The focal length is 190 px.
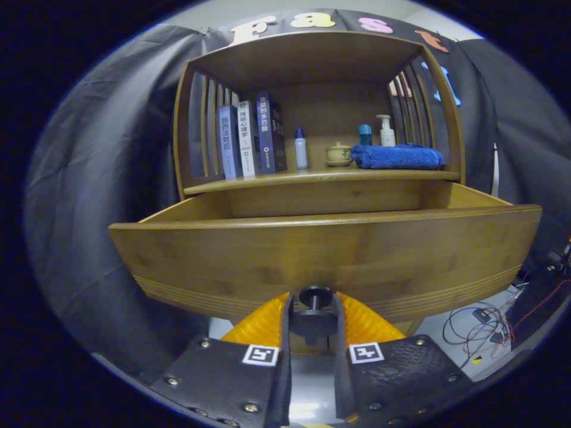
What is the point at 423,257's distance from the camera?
119 millimetres

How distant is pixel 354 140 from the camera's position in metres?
0.579

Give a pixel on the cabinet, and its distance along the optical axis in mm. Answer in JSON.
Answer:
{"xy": [318, 119], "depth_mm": 578}

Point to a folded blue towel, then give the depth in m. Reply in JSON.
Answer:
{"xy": [397, 157], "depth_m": 0.305}

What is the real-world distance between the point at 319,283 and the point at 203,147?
17.17 inches

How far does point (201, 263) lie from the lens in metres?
0.152

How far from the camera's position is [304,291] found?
135mm

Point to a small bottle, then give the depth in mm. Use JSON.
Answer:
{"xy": [300, 148], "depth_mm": 527}

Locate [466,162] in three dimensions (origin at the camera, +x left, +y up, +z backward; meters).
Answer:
(-0.787, 0.285, -0.553)

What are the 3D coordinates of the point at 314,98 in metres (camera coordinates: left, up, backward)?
(-0.081, 0.458, -0.557)

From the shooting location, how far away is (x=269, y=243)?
0.443ft

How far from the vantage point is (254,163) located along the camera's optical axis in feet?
1.656

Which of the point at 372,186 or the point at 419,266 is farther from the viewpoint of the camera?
the point at 372,186

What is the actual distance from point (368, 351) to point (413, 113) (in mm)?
581

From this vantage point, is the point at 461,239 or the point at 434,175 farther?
the point at 434,175

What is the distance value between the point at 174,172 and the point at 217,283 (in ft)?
2.401

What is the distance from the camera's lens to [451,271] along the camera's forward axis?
0.384ft

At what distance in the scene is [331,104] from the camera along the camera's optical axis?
0.554m

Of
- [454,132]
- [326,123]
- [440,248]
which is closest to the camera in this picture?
[440,248]

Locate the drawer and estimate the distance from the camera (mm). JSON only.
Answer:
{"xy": [326, 249], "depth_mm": 129}

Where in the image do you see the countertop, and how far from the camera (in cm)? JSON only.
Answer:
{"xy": [321, 175], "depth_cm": 29.6}

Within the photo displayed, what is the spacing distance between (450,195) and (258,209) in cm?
41.2
